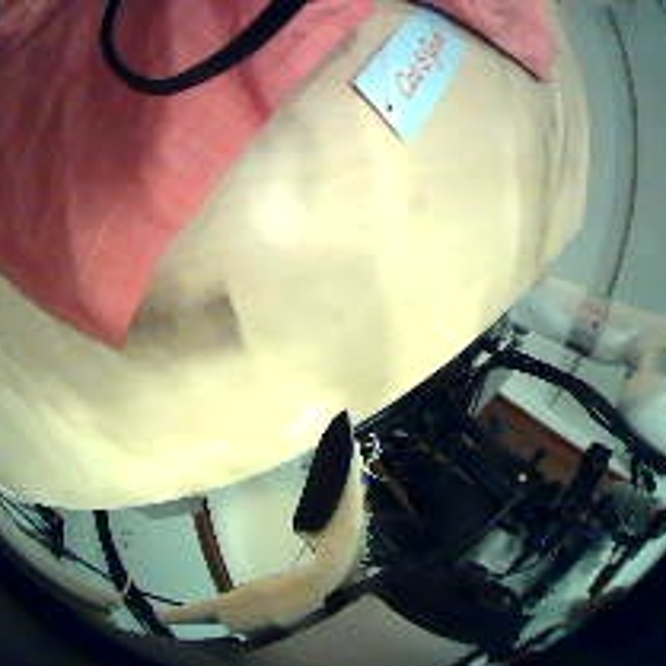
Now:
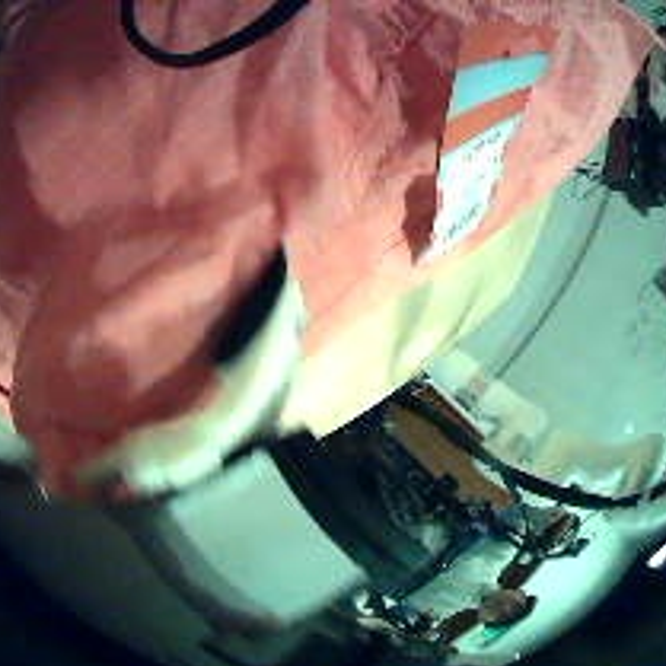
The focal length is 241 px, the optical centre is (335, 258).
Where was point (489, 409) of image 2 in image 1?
[616, 338]
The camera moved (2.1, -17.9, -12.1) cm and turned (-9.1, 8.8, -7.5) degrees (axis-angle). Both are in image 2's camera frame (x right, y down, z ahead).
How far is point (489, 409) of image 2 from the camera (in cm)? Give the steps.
In image 1: (616, 338)
Lens distortion: too large to triangulate
Depth by eye ≈ 36.9 cm
